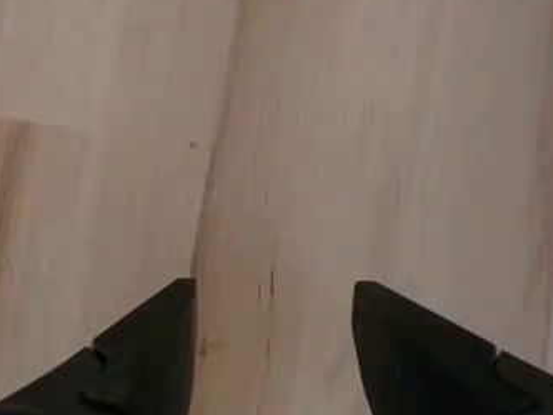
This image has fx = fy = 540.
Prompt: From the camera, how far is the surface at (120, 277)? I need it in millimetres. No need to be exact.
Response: 200

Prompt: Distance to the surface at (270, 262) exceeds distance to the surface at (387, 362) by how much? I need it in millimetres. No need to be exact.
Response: 115

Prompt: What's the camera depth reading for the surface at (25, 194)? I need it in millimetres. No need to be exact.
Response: 200

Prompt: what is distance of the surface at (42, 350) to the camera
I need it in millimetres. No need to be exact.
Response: 194

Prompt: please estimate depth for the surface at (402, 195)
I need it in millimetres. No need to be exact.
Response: 213

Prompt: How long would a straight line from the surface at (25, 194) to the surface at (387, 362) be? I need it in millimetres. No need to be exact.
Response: 162

